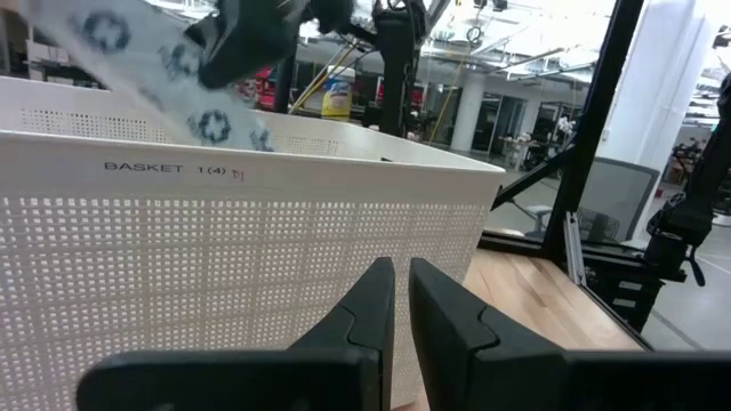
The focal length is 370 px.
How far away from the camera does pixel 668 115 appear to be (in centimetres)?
317.2

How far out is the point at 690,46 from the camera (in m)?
3.036

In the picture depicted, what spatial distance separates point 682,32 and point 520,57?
1.647 metres

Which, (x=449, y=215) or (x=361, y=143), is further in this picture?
(x=361, y=143)

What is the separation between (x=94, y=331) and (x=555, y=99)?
198.78 inches

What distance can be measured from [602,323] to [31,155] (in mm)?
606

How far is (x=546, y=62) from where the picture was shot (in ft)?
14.447

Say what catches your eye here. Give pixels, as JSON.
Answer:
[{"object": "packet", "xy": [138, 57]}]

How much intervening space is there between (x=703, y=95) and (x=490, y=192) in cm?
468.0

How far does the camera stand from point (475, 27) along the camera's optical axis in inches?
176.83

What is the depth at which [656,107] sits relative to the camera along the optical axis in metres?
3.199

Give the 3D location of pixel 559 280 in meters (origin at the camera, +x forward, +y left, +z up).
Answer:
(0.624, -0.323, -0.122)

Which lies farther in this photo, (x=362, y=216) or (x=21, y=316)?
(x=362, y=216)

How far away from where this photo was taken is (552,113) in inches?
173.61

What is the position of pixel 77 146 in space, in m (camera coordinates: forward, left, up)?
(0.126, 0.101, 0.021)

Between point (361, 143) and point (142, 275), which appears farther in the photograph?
point (361, 143)

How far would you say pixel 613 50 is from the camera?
0.655m

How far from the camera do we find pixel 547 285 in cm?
59.4
